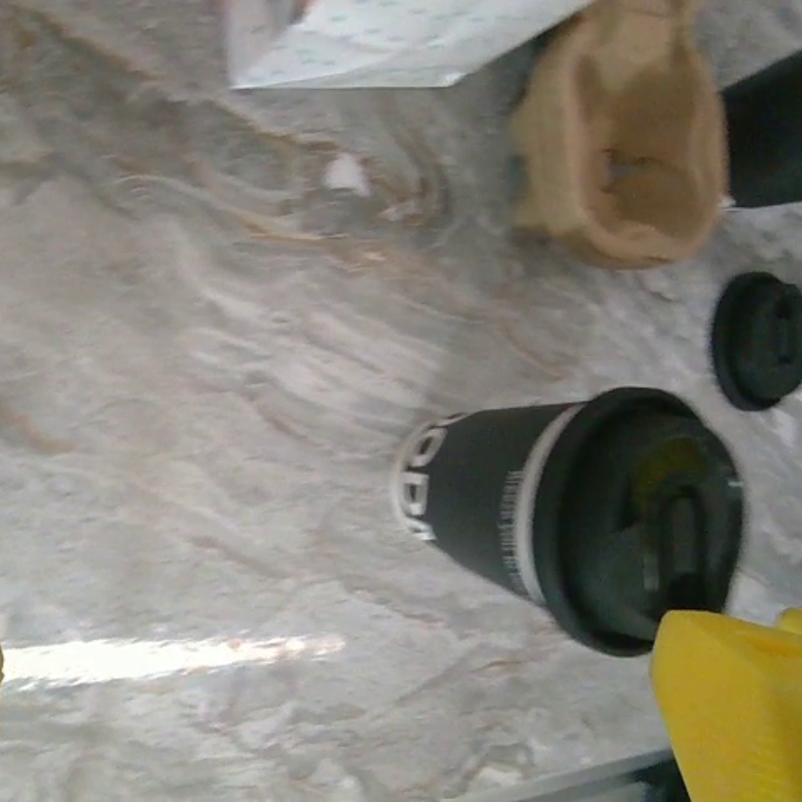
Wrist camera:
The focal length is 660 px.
Input: A vertical line starts at the photo's centre and slides sideways. To cross the black lid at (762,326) before reaching a side edge, which way should it slide, right or left? Answer in JSON.
Output: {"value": "right"}
Input: Suppose you list the objects from nearest to farthest relative to the camera. Is the black lid listed earlier than the dark cup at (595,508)? Answer in JSON.
Output: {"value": "no"}
Input: To close the sideways distance to the black lid, should the arm shift left or right as seen by the wrist camera? Answer in JSON.
Output: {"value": "right"}
Input: A robot must accept the correct claim about distance to the camera. Which does it accept: the black lid is nearer or the dark cup is nearer? Answer in JSON.
Output: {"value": "the dark cup is nearer"}
Input: If someone wants the gripper to touch the dark cup, which way, right or left, should they move it in the camera's view? Answer in JSON.
Output: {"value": "right"}
Input: Suppose the photo is turned upside down. Does the dark cup end up nearer the top than the black lid? Answer in JSON.
Output: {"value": "yes"}
